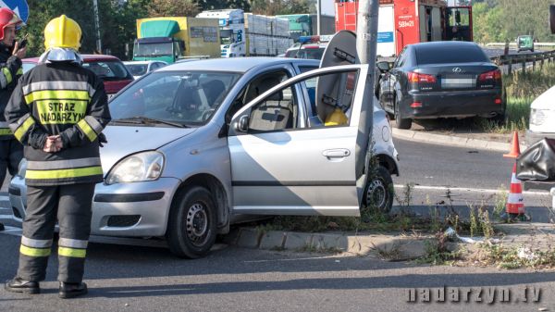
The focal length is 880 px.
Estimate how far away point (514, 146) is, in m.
13.047
